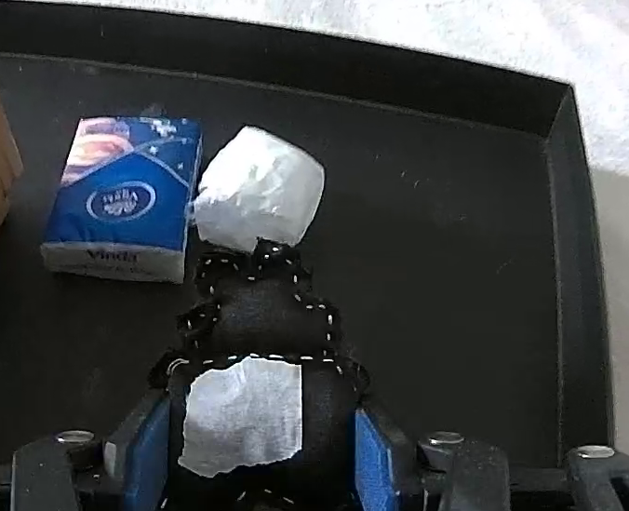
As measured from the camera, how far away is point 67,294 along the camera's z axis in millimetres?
211

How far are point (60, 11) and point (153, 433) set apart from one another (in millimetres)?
237

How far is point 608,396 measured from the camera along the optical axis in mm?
176

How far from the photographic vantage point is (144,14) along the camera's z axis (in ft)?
0.911

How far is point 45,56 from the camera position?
295mm

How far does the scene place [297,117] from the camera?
0.915 ft

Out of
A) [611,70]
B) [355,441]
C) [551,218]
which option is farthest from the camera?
[611,70]

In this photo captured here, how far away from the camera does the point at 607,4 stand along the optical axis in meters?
0.387

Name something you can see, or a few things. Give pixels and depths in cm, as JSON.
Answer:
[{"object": "black stitched toy", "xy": [258, 371], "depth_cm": 12.4}, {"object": "blue tissue pack", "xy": [127, 208], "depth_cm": 21.5}, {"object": "black tray", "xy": [560, 222], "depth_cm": 24.9}, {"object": "white crumpled wad", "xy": [262, 194], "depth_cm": 21.5}]

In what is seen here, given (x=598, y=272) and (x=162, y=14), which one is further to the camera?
(x=162, y=14)

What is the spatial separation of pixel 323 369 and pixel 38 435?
3.90 inches

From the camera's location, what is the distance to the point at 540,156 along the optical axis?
0.278m

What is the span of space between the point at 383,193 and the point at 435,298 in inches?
1.96

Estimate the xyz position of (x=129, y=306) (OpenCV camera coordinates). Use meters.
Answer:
(-0.057, 0.016, 0.211)

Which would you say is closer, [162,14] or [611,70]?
[162,14]

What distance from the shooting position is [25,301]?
0.208 m

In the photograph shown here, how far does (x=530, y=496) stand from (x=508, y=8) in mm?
345

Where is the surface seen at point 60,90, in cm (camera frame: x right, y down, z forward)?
(-10.9, -7.1, 28.1)
